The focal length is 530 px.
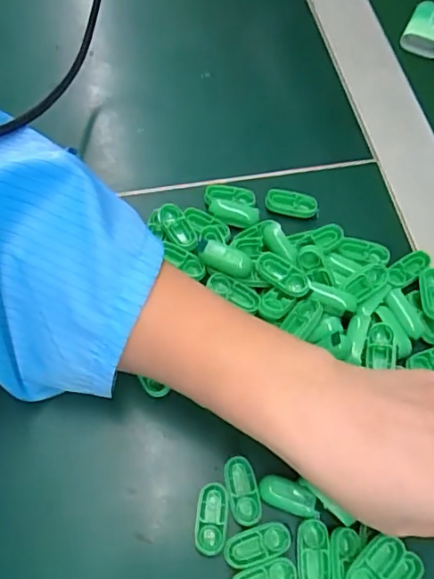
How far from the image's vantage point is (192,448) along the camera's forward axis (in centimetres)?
30.9

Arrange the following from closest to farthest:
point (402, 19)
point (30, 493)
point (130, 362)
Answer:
1. point (130, 362)
2. point (30, 493)
3. point (402, 19)

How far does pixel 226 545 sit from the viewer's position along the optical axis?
26.7 centimetres

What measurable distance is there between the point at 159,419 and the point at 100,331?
8.5 centimetres

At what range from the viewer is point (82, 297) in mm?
250

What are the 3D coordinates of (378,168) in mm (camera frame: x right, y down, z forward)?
(116, -87, 394)

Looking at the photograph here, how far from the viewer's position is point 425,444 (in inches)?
9.00

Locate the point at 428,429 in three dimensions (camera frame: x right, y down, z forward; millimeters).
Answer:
(89, 60, 232)

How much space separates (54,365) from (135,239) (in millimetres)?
76

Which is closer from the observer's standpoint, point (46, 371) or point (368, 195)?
point (46, 371)

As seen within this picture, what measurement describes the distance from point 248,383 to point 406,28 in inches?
14.46

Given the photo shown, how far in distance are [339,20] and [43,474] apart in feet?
1.834

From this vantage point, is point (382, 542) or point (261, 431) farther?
point (382, 542)

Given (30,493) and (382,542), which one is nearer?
(382,542)

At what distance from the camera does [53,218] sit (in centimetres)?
25.5

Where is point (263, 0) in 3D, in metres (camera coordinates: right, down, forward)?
(0.038, -0.241, 0.451)

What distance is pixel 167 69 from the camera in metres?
0.441

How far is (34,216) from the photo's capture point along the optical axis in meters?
0.254

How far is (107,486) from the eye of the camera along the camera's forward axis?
0.304 m

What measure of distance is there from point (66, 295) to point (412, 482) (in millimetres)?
173

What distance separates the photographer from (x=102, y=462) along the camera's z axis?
1.002ft

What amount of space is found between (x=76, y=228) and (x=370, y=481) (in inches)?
6.86

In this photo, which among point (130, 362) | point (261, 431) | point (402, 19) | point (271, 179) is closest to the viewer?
point (261, 431)
